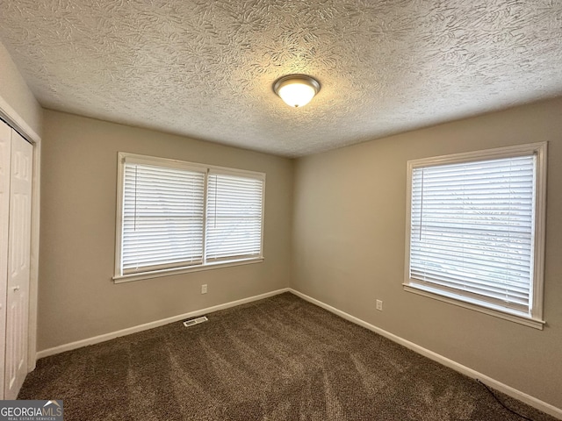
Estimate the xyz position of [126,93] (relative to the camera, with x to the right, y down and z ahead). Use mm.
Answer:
(-1298, -987, 1956)

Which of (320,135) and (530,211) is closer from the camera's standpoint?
(530,211)

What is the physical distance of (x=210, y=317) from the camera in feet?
10.5

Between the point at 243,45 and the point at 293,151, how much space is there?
8.06 ft

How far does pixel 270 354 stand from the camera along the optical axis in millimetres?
2439

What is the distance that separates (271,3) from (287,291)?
4.02 m

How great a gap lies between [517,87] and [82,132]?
12.8ft

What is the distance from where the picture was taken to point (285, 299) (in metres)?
3.91

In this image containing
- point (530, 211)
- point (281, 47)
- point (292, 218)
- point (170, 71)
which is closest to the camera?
point (281, 47)

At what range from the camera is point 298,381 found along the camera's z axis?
206 centimetres

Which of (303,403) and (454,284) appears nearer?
(303,403)

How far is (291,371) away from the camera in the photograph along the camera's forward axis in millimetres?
2191

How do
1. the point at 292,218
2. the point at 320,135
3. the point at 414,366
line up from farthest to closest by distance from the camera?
the point at 292,218
the point at 320,135
the point at 414,366

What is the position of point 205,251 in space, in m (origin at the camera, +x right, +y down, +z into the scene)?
(-1.10, 0.59, 3.35)

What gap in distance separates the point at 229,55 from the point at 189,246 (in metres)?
2.49

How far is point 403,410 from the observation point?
1.79m

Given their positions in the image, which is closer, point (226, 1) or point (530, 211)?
point (226, 1)

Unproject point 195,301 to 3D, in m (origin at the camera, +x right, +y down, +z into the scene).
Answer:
(-1.20, 1.28, 3.27)

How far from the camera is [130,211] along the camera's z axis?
274 cm

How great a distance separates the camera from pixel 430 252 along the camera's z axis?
8.28ft

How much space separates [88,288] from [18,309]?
718 millimetres

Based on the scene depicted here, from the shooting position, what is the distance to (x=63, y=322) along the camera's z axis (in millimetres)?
2398

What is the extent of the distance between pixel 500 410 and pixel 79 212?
4193 mm
